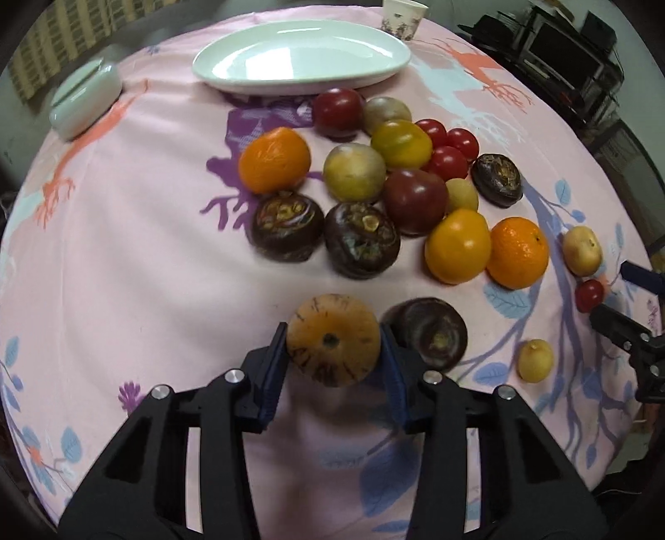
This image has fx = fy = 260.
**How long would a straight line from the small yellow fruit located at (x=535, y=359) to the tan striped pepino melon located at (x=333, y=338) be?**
12 cm

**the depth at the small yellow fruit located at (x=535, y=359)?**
11 cm

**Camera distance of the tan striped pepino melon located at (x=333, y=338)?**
10 cm

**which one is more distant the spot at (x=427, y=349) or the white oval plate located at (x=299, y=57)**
the white oval plate located at (x=299, y=57)

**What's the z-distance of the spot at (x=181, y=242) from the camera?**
14 cm

